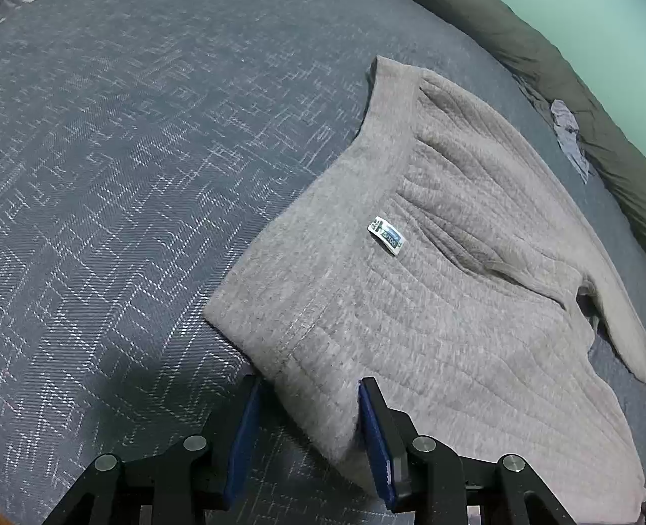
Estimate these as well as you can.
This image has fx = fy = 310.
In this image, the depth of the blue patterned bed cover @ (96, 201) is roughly 123 mm.
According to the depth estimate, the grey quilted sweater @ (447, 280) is 183 mm from the camera.
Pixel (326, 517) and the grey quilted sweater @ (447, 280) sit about 149 mm from each other.
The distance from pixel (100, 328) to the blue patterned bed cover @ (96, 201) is 64 mm.
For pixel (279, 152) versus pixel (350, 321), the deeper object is pixel (279, 152).
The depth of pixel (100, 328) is 104 mm.
